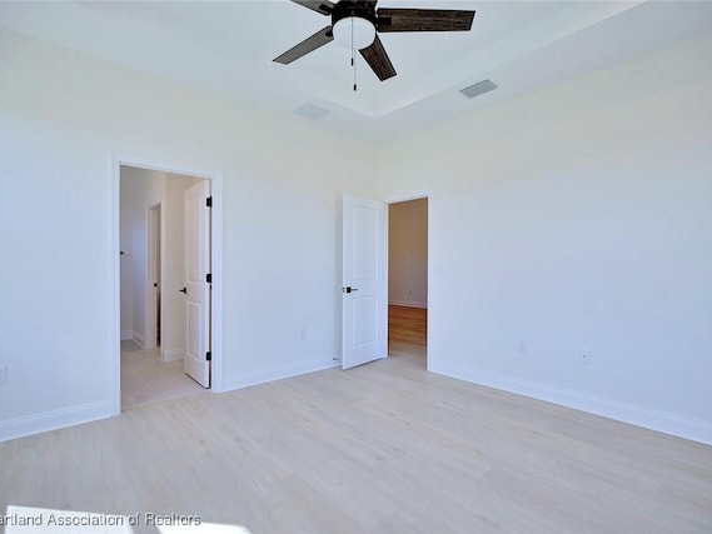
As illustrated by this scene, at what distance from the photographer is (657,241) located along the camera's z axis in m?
2.68

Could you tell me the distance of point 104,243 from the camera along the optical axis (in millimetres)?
3019

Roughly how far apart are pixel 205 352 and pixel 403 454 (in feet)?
7.51

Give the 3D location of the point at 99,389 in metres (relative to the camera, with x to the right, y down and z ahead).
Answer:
(-2.05, 0.98, 3.00)

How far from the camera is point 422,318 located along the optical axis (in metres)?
8.24

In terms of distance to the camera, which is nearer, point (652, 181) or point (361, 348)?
point (652, 181)

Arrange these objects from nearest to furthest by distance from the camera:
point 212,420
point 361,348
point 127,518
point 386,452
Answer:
point 127,518 → point 386,452 → point 212,420 → point 361,348

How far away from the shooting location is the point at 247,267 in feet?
12.5

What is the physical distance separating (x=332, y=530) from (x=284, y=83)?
11.1 ft

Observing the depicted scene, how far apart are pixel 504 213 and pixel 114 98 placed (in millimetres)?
3641

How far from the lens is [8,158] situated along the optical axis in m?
2.66

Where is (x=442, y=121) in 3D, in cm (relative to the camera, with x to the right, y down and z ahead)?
(100, -167, 412)

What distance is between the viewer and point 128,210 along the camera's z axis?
6.06 meters

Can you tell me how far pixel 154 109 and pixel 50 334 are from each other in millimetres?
2004

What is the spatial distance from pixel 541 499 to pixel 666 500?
2.17ft

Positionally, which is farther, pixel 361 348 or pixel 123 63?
pixel 361 348

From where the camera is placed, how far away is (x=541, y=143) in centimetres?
335

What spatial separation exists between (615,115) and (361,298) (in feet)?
10.2

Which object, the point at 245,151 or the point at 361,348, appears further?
the point at 361,348

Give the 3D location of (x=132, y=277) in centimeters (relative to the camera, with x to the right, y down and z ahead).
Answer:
(-362, 16, 606)

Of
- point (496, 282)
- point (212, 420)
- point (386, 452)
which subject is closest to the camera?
point (386, 452)

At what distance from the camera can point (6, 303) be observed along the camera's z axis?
267 cm

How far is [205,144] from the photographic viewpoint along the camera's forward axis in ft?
11.6
